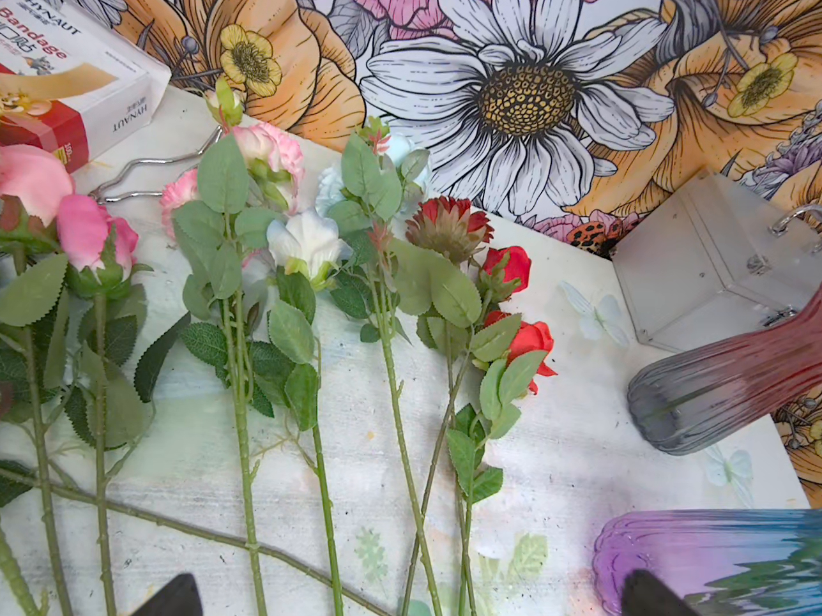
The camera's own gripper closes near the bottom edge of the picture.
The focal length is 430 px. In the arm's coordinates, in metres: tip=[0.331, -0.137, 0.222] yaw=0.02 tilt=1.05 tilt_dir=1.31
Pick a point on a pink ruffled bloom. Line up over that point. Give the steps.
Pink ruffled bloom: pixel (19, 170)
Going straight down, the gripper lands at: (269, 614)
Offset right in the picture ≈ -0.192 m
Offset up in the picture ≈ 0.223 m
Picture right, in the arm's axes = (cos(yaw), sin(yaw)) = (cos(0.02), sin(0.02)) = (1.000, 0.020)
Picture up, in the arm's axes = (-sin(yaw), cos(yaw)) = (-0.020, 1.000)
Move = offset right × picture right + offset up × picture up = -0.192 × (1.000, 0.020) + 0.223 × (-0.020, 1.000) = (-0.196, 0.219) m
Goal = tip + move = (0.331, -0.137) + (-0.196, 0.219) = (0.135, 0.082) m
Length of the move = √((-0.196)² + 0.219²) = 0.294 m
Lined up before moving (within 0.02 m)? 0.294 ≥ 0.02, so no
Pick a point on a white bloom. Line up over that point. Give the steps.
White bloom: pixel (309, 247)
Going straight down, the gripper lands at: (269, 614)
Offset right in the picture ≈ -0.013 m (measured parallel to the ground, though from here the point appears right of the landing spot)
Offset up in the picture ≈ 0.241 m
Picture right, in the arm's axes = (cos(yaw), sin(yaw)) = (cos(0.02), sin(0.02)) = (1.000, 0.020)
Picture up, in the arm's axes = (-sin(yaw), cos(yaw)) = (-0.020, 1.000)
Move = offset right × picture right + offset up × picture up = -0.013 × (1.000, 0.020) + 0.241 × (-0.020, 1.000) = (-0.018, 0.241) m
Goal = tip + move = (0.331, -0.137) + (-0.018, 0.241) = (0.313, 0.104) m
Length of the move = √((-0.018)² + 0.241²) = 0.242 m
Lined up before moving (within 0.02 m)? 0.242 ≥ 0.02, so no
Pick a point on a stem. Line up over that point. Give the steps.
Stem: pixel (100, 297)
Going straight down, the gripper lands at: (269, 614)
Offset right in the picture ≈ -0.139 m
Offset up in the picture ≈ 0.172 m
Picture right, in the arm's axes = (cos(yaw), sin(yaw)) = (cos(0.02), sin(0.02)) = (1.000, 0.020)
Picture up, in the arm's axes = (-sin(yaw), cos(yaw)) = (-0.020, 1.000)
Move = offset right × picture right + offset up × picture up = -0.139 × (1.000, 0.020) + 0.172 × (-0.020, 1.000) = (-0.142, 0.169) m
Goal = tip + move = (0.331, -0.137) + (-0.142, 0.169) = (0.189, 0.032) m
Length of the move = √((-0.142)² + 0.169²) = 0.221 m
Lined up before moving (within 0.02 m)? 0.221 ≥ 0.02, so no
